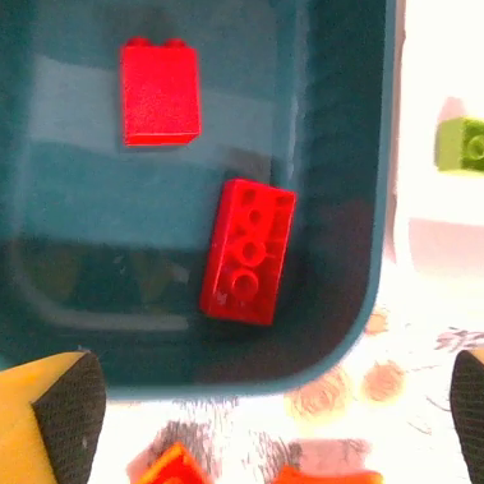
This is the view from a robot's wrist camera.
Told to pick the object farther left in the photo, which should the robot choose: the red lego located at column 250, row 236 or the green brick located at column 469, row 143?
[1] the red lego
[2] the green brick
1
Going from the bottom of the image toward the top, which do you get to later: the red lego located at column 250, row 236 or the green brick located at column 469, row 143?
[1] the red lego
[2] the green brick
2
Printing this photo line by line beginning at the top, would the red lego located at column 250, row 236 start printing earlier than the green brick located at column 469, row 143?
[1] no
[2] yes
1
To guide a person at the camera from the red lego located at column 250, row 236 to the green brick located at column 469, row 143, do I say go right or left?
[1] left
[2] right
2
